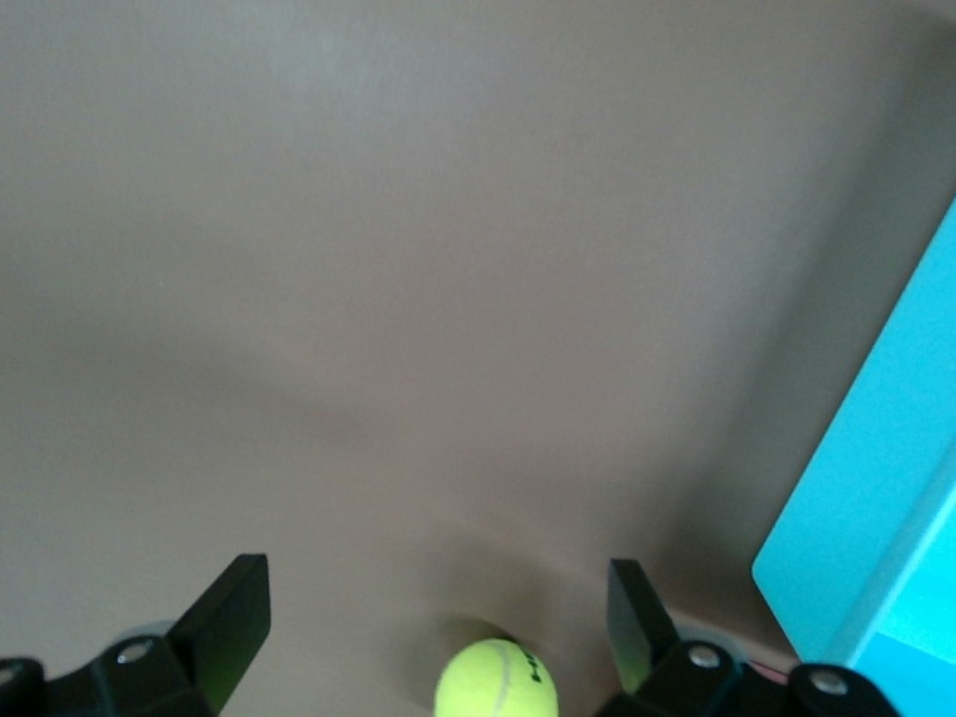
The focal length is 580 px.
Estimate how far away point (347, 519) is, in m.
0.330
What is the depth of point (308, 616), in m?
0.340
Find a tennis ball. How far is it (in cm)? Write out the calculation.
Pixel: (493, 678)
Opposite edges: (439, 678), (551, 678)
Span in pixels = 551 − 439 = 112 px
True span ≈ 6.1 cm
Depth = focal length × true span ÷ span in pixels = 580 × 6.1 ÷ 112 = 31.6 cm
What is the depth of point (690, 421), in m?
0.314
